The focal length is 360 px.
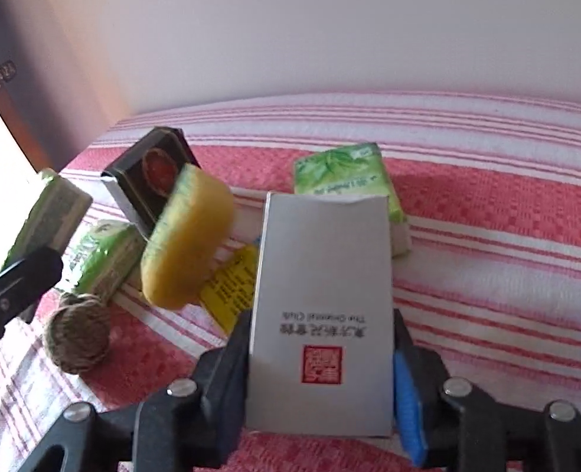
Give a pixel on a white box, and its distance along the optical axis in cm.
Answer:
(322,274), 10.8 cm

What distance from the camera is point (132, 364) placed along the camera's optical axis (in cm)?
17.7

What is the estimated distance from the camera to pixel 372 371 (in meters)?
0.095

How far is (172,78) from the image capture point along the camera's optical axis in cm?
45.4

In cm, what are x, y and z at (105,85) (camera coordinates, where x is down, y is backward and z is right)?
(-26.1, -53.9, -33.1)

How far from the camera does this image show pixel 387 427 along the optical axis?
0.088m

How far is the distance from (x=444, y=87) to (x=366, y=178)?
185mm

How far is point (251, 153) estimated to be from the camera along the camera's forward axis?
0.300 m

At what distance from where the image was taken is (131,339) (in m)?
0.190

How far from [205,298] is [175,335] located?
37 mm

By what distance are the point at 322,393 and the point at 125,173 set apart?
0.578 feet

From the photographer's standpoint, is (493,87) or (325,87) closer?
(493,87)

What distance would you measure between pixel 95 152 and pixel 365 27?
1.352ft

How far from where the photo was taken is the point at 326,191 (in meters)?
0.183

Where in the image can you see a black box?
[151,174]

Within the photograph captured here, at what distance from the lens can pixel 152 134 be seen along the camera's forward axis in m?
0.225

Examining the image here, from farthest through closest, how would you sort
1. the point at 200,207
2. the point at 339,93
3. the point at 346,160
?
1. the point at 339,93
2. the point at 346,160
3. the point at 200,207

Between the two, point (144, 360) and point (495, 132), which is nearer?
point (144, 360)

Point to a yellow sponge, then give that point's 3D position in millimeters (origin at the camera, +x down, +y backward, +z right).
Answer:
(186, 239), at (2, -161, -48)

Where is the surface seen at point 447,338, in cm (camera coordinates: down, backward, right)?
(4.3, -13.6, 6.4)
